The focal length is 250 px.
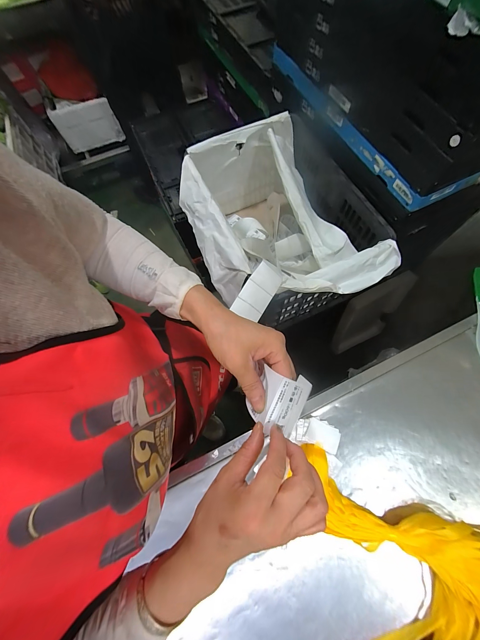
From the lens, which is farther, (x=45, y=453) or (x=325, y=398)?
(x=325, y=398)

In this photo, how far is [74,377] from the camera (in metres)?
0.187

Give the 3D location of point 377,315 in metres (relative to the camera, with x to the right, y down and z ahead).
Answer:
(0.677, -0.019, 1.195)

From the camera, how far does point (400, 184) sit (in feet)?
1.607

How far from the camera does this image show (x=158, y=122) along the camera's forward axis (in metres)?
1.148

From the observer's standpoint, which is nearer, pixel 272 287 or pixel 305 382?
pixel 305 382

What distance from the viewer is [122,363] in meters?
0.229

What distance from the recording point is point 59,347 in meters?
0.179

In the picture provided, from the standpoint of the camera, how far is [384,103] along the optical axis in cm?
46.5

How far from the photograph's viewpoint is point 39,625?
0.174 metres

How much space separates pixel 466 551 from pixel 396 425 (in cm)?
17.9

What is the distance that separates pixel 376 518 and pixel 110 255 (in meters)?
0.551

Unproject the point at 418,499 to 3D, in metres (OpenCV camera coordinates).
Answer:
(0.306, 0.307, 0.408)

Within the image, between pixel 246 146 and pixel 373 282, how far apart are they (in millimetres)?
514

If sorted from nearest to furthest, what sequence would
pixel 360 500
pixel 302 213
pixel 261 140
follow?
1. pixel 360 500
2. pixel 302 213
3. pixel 261 140

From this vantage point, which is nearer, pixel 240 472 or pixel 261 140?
pixel 240 472

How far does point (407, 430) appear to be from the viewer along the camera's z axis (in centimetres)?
44.2

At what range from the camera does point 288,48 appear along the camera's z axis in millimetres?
633

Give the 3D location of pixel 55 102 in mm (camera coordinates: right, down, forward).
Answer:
(-958, -1135, 1365)

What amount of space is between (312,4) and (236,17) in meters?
0.537

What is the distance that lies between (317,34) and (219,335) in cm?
71.0

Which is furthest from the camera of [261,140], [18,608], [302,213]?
[261,140]

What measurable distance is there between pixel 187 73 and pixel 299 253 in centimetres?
168.3
